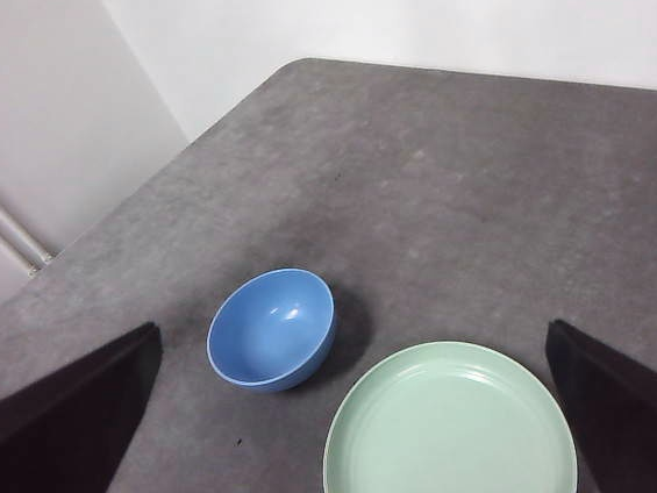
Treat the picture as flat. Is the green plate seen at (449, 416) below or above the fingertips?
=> Below.
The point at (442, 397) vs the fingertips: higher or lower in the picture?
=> Lower.
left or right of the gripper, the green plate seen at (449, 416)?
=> Right.
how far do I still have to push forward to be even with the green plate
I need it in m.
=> 0.257 meters.
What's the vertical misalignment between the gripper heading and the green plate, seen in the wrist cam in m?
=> Down by 0.259 meters.
